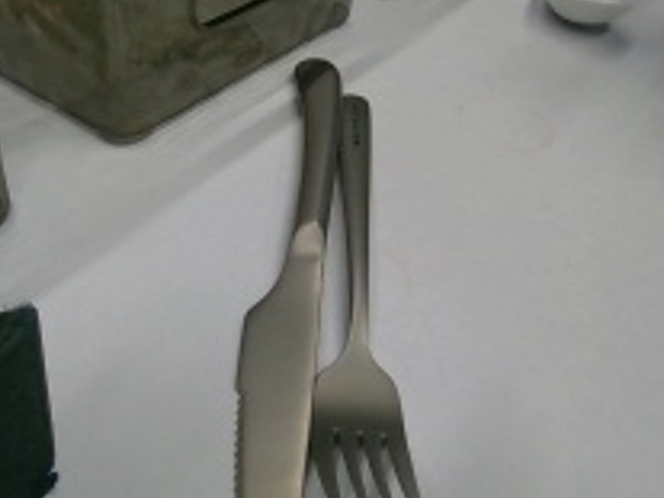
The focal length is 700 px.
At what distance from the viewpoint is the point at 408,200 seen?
0.247 meters

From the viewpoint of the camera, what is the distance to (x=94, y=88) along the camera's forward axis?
23.3cm

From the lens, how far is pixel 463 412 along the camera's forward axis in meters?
0.185

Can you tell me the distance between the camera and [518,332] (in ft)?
0.688

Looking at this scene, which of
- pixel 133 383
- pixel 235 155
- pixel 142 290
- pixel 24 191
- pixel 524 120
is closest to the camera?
pixel 133 383

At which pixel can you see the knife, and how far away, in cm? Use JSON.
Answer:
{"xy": [280, 367], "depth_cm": 18.4}

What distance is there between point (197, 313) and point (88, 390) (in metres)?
0.037

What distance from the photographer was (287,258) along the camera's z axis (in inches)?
8.38

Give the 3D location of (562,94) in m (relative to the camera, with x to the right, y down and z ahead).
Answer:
(0.104, -0.069, 0.319)

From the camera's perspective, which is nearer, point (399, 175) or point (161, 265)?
point (161, 265)

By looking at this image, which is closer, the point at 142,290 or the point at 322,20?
the point at 142,290

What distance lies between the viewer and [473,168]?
26.8 cm

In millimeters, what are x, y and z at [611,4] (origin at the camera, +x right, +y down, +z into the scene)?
(142, -124, 362)

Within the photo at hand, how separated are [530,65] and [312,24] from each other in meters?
0.106

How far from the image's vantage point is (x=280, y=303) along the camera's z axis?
200 mm

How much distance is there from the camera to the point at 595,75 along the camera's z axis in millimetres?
338

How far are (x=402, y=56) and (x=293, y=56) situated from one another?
52 mm

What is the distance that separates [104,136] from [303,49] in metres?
0.105
